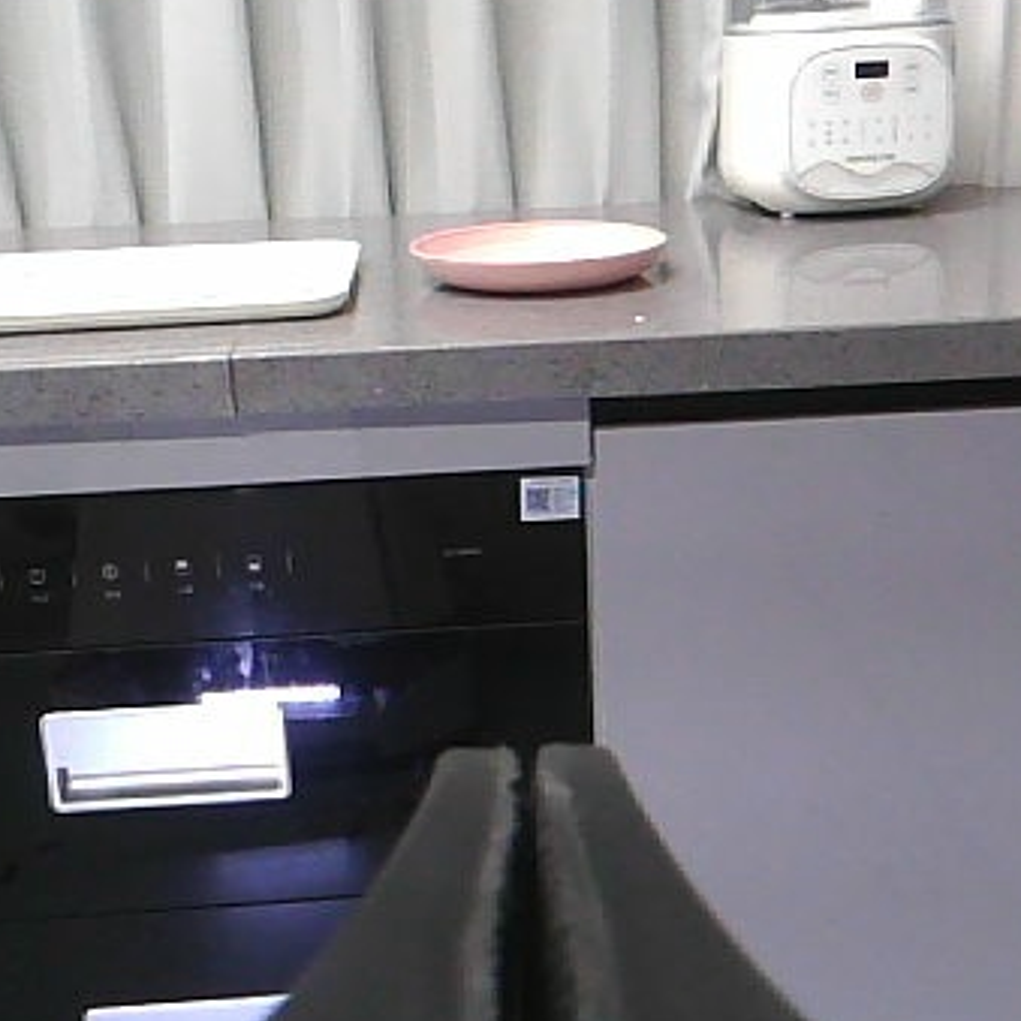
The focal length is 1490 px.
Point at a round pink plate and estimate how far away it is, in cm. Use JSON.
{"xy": [573, 263], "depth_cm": 109.5}
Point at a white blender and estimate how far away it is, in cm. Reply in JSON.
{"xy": [835, 82], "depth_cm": 130.6}
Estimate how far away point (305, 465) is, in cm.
97.8
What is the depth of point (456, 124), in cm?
152.9
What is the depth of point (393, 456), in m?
0.98
